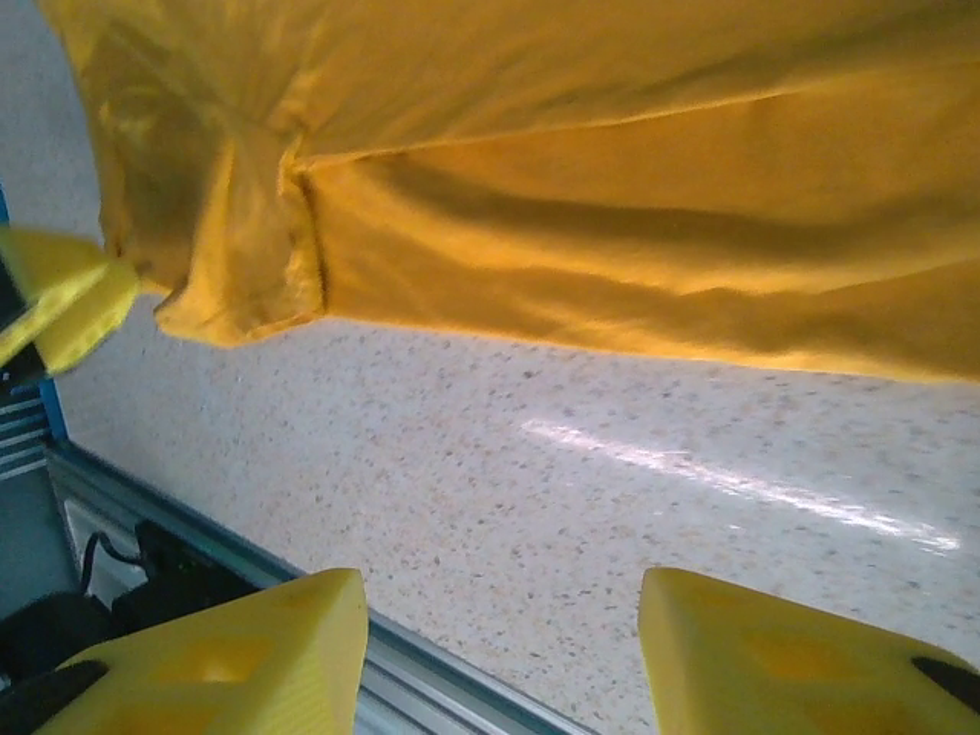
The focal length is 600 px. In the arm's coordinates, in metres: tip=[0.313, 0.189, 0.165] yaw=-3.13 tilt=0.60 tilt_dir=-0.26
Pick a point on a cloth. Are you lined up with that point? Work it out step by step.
Cloth: pixel (712, 179)
Spot straight below the gripper: (732, 363)
Offset right in the image ~ -0.012 m
Offset up in the image ~ 0.062 m
Image right, in the arm's axes = (cos(yaw), sin(yaw)) = (cos(-3.13), sin(-3.13)) = (-1.000, -0.012)
Image up, in the arm's axes = (-sin(yaw), cos(yaw)) = (0.012, -1.000)
Move = offset right * image right + offset up * image up = -0.012 * (-1.000, -0.012) + 0.062 * (0.012, -1.000) = (0.013, -0.062) m
New position = tip + move = (0.313, 0.189) + (0.013, -0.062) = (0.326, 0.127) m
Length of the move = sqrt(0.013**2 + (-0.062)**2) = 0.063 m
Lined up (within 0.02 m)? 0.063 >= 0.02, so no
